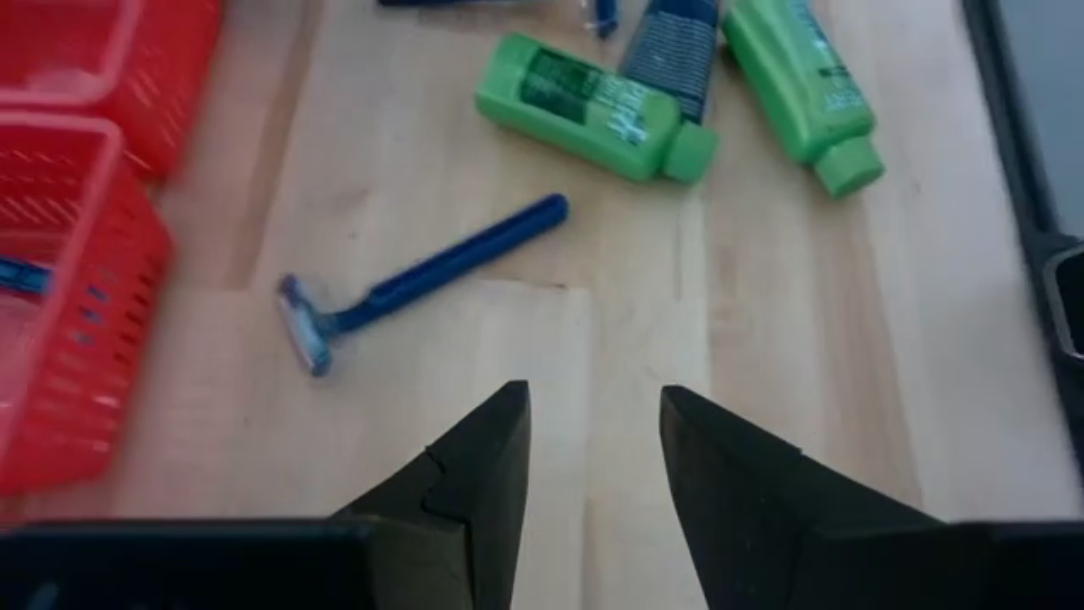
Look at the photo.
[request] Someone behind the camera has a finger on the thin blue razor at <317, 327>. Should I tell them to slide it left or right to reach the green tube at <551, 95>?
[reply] Right
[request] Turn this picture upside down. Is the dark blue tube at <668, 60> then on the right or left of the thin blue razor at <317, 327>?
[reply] Left
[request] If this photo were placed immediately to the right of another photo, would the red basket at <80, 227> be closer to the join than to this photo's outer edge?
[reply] Yes
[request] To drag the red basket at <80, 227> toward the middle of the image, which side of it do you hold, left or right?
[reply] Right
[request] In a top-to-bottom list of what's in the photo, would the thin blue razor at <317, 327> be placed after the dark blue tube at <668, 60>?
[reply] Yes
